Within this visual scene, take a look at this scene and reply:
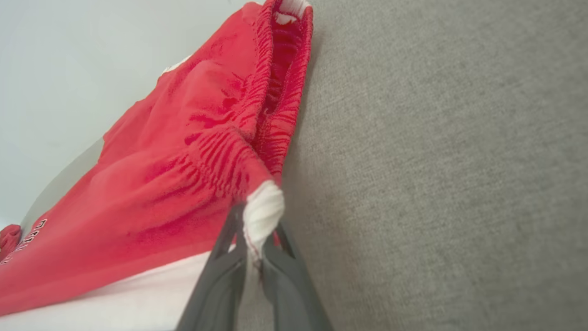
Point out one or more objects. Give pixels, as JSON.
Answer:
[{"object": "white band", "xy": [263, 209]}]

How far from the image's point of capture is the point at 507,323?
0.088 metres

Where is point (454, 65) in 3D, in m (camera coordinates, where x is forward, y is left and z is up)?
(0.146, -0.071, 0.044)

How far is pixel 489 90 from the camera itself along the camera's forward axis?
0.131m

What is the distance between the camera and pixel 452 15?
0.543 ft

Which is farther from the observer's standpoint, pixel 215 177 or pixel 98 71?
pixel 98 71

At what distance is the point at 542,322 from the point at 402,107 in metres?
0.098

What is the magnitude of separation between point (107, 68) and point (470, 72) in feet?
2.155

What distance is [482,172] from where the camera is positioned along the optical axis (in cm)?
11.5

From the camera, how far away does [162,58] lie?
587mm

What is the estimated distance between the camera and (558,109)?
0.113 metres

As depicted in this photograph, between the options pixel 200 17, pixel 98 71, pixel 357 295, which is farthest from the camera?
pixel 98 71

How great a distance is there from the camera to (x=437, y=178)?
0.122 metres

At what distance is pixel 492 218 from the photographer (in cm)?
10.5

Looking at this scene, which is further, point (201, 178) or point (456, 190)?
point (201, 178)

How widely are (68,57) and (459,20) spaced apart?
68.0 cm

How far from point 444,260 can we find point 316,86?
0.418 feet

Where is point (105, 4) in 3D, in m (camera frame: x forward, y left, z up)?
(0.518, 0.319, 0.275)
